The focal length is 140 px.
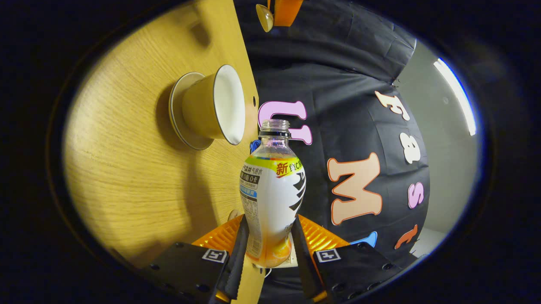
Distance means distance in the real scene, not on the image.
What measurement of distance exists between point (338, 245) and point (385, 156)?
30.97 inches

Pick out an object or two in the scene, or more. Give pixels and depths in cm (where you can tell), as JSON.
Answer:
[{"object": "teacup", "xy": [215, 107]}, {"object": "bottle", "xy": [271, 199], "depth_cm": 8.8}]

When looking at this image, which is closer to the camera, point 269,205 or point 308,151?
point 269,205

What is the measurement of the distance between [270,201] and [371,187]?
686 mm

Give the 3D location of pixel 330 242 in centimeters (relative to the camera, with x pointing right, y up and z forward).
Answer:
(4.5, -7.6, 7.3)

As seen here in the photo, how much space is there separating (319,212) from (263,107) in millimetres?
656

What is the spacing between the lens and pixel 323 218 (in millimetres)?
501

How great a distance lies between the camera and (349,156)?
602mm

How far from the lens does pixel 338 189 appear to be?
54.6cm

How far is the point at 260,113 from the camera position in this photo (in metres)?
0.701

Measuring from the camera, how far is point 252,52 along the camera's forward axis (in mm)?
645

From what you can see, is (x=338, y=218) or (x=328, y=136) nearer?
(x=338, y=218)

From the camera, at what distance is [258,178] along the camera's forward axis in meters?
0.090

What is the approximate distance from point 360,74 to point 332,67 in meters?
0.298

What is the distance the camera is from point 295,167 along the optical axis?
3.84 inches

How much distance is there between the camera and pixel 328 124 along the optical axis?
2.205ft

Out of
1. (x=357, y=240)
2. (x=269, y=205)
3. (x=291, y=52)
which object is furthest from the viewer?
(x=291, y=52)

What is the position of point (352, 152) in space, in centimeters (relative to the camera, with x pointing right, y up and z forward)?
(41.8, -0.1, 60.6)
